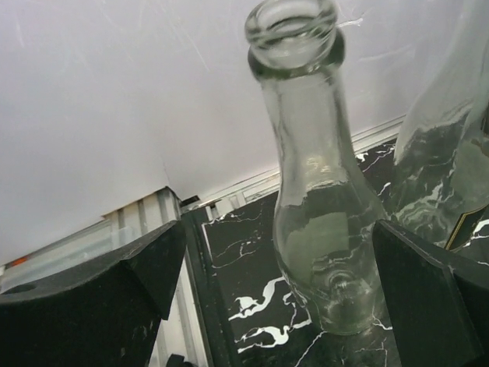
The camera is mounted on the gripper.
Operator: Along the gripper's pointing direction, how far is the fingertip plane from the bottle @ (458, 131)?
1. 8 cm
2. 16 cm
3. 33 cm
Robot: 1. 8 cm
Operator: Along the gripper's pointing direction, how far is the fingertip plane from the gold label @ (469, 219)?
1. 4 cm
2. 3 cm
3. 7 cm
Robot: 3. 7 cm
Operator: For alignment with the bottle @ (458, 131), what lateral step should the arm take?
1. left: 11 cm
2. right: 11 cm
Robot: 2. right: 11 cm
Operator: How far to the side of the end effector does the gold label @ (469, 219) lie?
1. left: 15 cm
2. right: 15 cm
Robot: 2. right: 15 cm
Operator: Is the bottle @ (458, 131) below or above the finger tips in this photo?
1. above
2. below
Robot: 1. above
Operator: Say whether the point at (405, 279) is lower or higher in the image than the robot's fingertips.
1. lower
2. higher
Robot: 1. lower
